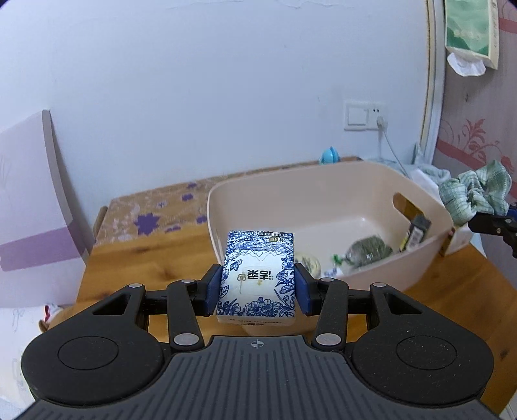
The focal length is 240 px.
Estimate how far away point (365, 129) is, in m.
0.67
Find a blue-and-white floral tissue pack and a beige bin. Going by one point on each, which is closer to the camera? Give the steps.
Blue-and-white floral tissue pack: at (257, 282), depth ~ 13.2 cm
Beige bin: at (331, 206), depth ~ 40.6 cm
Comparison: 13.2 < 40.6
Closer: blue-and-white floral tissue pack
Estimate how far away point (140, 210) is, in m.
0.51
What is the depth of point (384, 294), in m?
0.08
